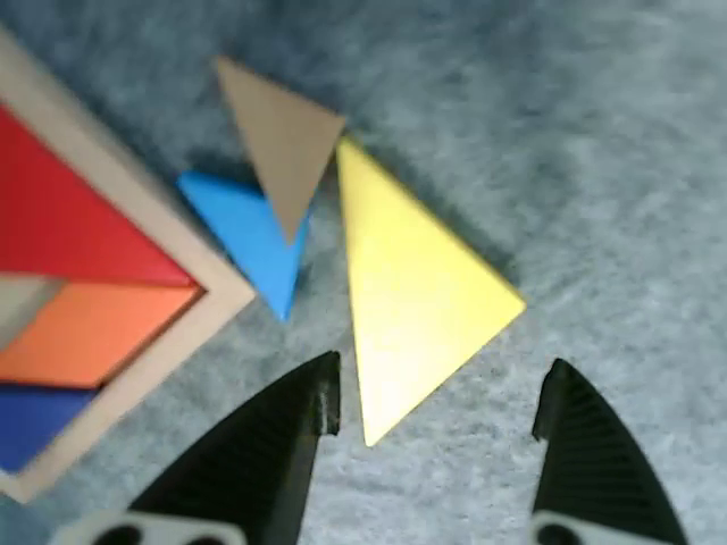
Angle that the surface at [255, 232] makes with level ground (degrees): 1°
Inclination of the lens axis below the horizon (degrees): 66°
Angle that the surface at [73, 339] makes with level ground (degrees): 1°
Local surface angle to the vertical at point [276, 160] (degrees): 72°
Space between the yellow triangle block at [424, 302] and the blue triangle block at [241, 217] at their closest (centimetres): 1 cm
